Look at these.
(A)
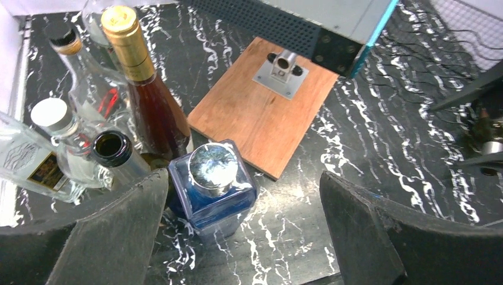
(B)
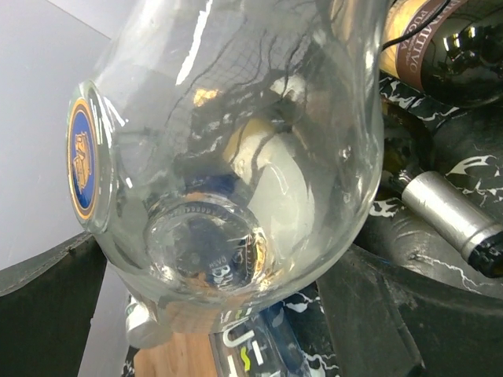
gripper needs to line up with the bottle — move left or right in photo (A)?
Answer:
left
